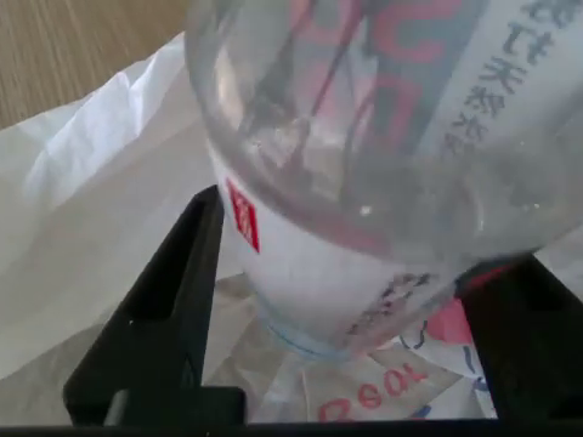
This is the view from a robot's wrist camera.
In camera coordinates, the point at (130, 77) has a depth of 0.137 m.
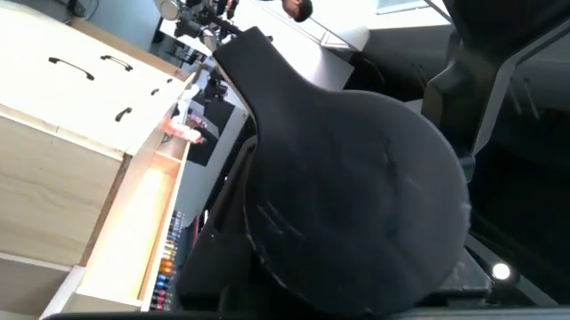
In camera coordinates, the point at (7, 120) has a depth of 0.569 m.
